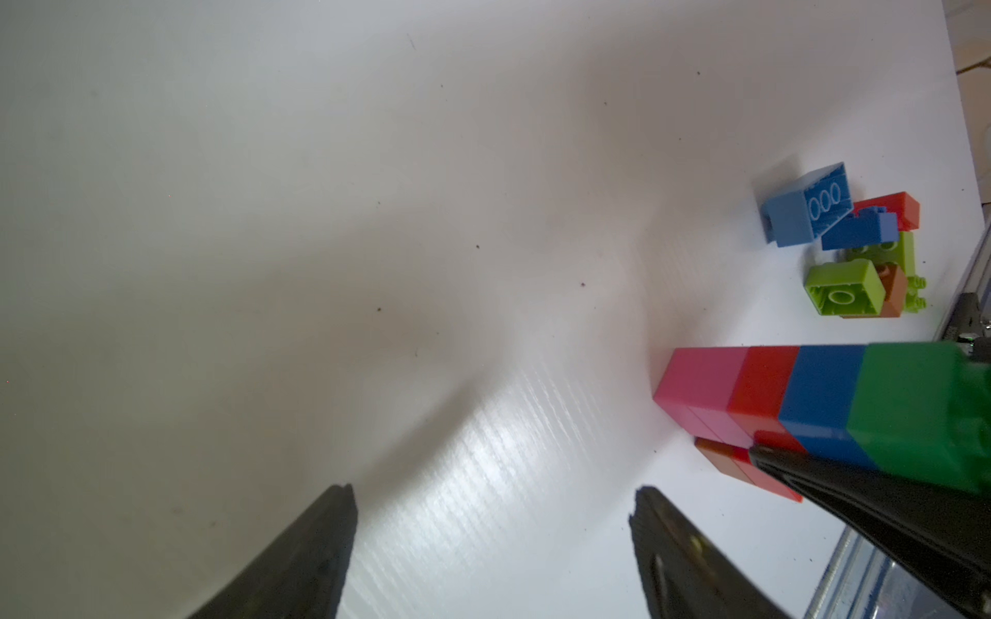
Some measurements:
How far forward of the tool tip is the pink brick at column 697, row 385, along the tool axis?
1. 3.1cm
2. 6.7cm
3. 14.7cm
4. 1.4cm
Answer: 2. 6.7cm
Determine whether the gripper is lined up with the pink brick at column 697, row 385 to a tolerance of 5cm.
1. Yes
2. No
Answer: 2. No
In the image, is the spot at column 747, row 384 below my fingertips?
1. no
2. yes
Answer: 1. no
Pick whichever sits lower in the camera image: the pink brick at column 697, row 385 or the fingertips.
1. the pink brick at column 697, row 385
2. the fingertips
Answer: 2. the fingertips
